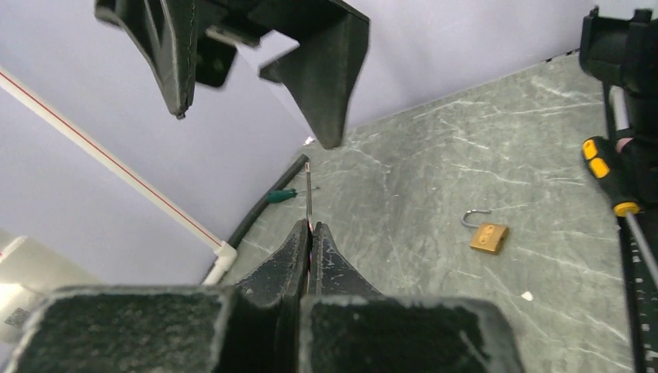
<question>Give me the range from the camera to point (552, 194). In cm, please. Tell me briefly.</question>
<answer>From the lens, point (552, 194) is about 38.2 cm away.</answer>
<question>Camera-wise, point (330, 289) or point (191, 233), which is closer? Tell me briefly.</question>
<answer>Comparing how far point (330, 289) and point (191, 233) are from the camera, the nearer is point (330, 289).</answer>
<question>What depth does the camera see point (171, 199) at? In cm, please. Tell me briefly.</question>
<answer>Point (171, 199) has a depth from the camera of 72.6 cm.</answer>
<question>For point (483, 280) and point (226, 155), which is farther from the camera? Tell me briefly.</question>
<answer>Comparing how far point (483, 280) and point (226, 155) are from the camera, the farther is point (226, 155).</answer>
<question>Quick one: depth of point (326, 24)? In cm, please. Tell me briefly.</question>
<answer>The distance between the lens and point (326, 24) is 20.1 cm.</answer>
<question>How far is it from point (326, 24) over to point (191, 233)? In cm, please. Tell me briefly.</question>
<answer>The estimated distance from point (191, 233) to point (326, 24) is 63.6 cm.</answer>
